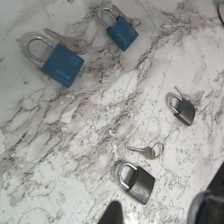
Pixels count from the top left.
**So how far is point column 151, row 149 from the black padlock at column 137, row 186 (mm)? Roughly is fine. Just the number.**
51

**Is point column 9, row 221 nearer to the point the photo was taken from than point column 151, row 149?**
yes

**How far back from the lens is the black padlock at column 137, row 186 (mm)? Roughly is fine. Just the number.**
290

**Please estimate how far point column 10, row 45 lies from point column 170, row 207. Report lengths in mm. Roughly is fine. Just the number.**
264

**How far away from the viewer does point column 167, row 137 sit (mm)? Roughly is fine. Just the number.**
340

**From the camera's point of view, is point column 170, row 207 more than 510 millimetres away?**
no

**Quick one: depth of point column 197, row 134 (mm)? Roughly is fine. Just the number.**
370

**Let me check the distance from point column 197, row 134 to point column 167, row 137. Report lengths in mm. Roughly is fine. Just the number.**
65

